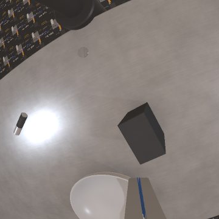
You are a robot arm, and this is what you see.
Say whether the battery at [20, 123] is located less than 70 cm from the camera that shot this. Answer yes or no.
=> yes
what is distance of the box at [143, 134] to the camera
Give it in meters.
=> 0.233
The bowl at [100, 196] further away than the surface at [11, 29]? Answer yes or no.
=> no
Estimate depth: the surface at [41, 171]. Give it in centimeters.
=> 42.1
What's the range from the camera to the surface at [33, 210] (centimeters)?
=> 48.4
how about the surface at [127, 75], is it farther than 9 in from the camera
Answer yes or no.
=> yes
